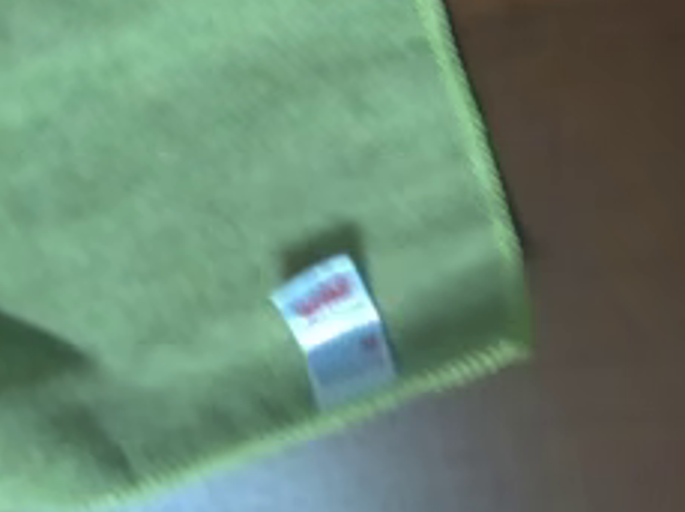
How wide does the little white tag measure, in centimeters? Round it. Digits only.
2
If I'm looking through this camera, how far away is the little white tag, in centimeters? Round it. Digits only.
24
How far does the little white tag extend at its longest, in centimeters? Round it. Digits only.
3
